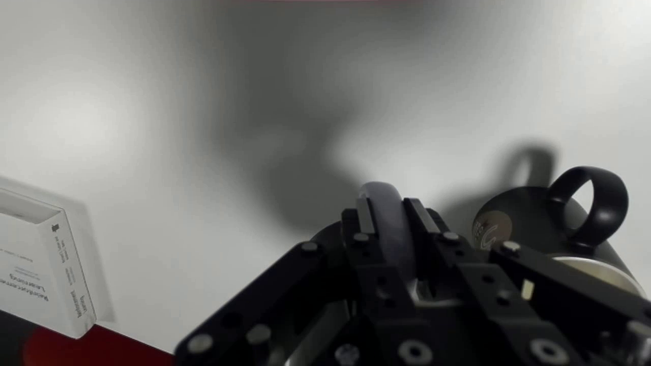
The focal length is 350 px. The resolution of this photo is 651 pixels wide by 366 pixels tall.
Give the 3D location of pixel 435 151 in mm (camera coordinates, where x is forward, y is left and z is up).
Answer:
(290, -96, 26)

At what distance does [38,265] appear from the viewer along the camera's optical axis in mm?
480

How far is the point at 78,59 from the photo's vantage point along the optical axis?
1.131 ft

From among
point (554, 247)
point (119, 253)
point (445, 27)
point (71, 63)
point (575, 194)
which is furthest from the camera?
point (119, 253)

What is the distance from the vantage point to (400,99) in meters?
0.278

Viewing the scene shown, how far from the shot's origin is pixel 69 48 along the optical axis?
34.2cm

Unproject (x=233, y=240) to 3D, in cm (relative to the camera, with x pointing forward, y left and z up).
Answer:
(40.3, 10.0, -6.7)

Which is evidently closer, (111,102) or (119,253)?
(111,102)

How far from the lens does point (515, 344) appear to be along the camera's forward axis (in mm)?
72

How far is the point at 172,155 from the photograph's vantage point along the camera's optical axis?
1.213 feet

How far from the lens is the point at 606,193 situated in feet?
0.652

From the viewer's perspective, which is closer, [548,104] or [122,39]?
[548,104]

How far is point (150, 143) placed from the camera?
370mm

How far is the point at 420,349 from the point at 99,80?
39.3 cm

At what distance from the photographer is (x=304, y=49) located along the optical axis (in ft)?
0.918

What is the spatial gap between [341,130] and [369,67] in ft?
0.192

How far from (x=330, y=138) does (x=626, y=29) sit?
0.212m

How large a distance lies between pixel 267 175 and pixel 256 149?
0.028 metres

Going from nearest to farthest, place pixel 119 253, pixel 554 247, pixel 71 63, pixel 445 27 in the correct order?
pixel 554 247, pixel 445 27, pixel 71 63, pixel 119 253

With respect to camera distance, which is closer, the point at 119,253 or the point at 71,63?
the point at 71,63

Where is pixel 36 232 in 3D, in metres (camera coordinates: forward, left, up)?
(0.444, 0.362, -0.064)

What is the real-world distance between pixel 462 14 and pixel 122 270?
1.692ft

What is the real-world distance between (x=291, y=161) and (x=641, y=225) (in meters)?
0.290
